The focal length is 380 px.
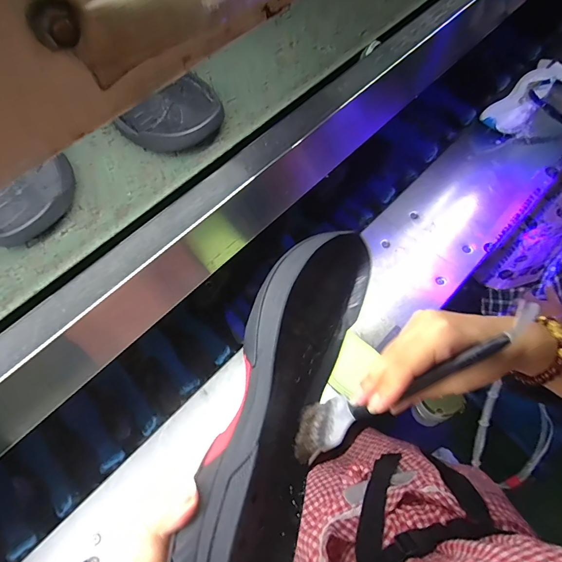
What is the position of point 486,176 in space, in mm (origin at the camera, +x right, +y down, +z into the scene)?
(521, -266, 954)

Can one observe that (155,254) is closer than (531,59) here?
Yes

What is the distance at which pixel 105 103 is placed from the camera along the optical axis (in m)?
0.128

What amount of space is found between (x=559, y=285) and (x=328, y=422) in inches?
29.72

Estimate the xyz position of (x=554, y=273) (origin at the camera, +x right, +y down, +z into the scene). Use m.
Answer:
(0.601, -0.015, 0.825)

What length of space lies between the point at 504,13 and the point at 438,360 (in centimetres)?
131.5

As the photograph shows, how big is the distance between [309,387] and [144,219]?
9.46 inches

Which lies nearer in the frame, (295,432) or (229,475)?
(229,475)

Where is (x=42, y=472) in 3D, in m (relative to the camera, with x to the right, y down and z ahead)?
(-0.453, 0.363, 0.713)

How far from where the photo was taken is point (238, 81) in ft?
1.626

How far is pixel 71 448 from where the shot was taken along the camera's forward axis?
74.7cm

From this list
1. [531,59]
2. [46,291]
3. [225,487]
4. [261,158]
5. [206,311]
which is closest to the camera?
[225,487]

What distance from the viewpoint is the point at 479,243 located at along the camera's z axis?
33.64 inches

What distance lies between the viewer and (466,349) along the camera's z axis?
0.265m

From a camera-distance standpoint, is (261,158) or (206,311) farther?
(206,311)

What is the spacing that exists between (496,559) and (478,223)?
2.468 ft

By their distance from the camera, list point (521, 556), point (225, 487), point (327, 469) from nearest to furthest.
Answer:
point (225, 487) → point (521, 556) → point (327, 469)

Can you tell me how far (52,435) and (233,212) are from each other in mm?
579

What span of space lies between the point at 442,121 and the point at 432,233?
443 millimetres

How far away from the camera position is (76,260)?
37.8cm

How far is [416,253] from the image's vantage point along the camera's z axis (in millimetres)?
851

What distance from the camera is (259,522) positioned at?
0.846 feet

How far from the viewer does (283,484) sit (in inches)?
11.01
